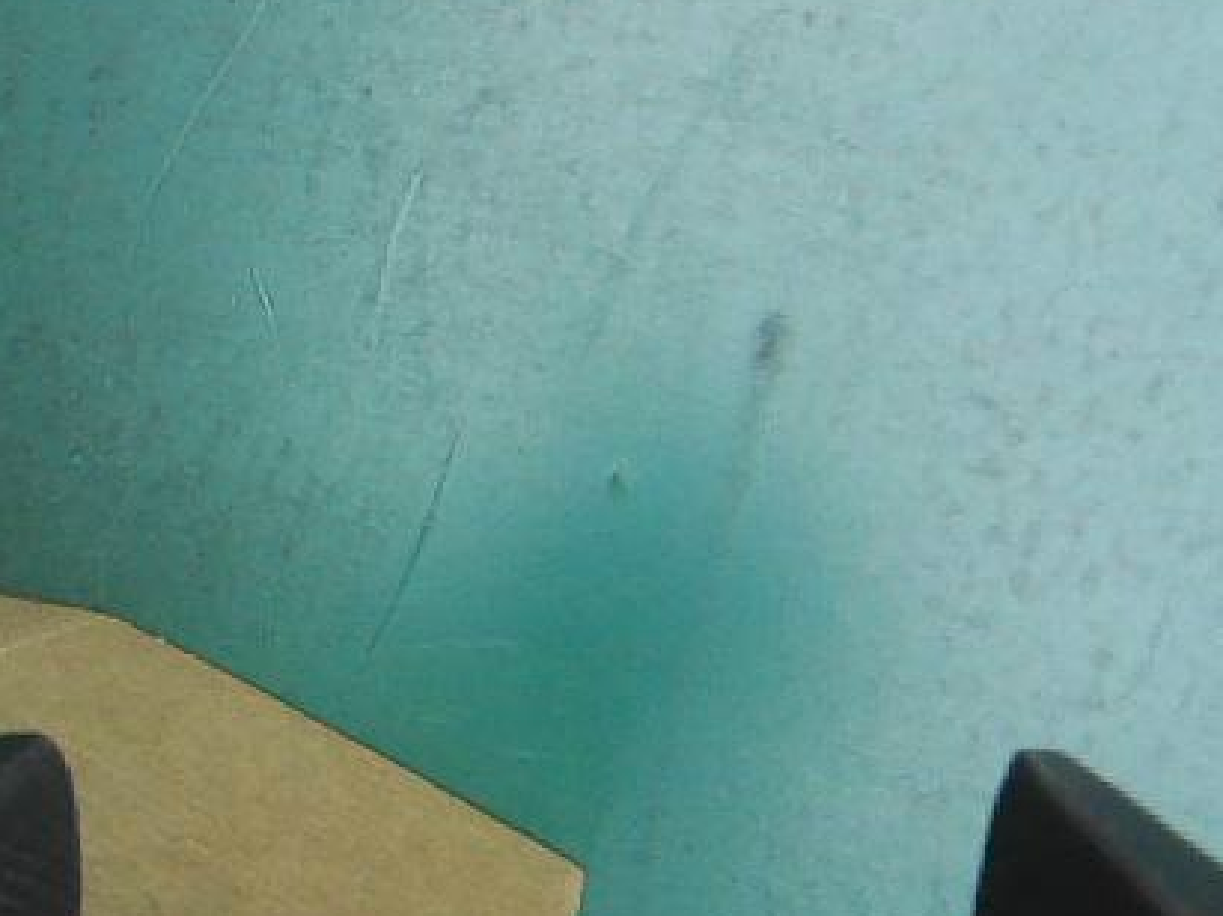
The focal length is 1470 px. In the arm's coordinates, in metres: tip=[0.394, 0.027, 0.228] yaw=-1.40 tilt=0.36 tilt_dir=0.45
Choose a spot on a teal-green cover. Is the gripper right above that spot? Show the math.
Teal-green cover: at (816, 263)
Where the gripper would land: (599, 624)
Error right in the picture ~ 0.037 m
Error up in the picture ~ 0.068 m
Picture right, in the arm's axes = (cos(yaw), sin(yaw)) = (cos(-1.40), sin(-1.40)) = (0.170, -0.985)
Picture up, in the arm's axes = (-sin(yaw), cos(yaw)) = (0.985, 0.170)
Move = error right * picture right + error up * picture up = 0.037 * (0.170, -0.985) + 0.068 * (0.985, 0.170) = (0.073, -0.025) m
Target = tip + move = (0.394, 0.027) + (0.073, -0.025) = (0.467, 0.002) m
Distance to move = sqrt(0.073**2 + (-0.025)**2) = 0.077 m
Lined up (within 0.02 m)? 0.077 >= 0.02, so no
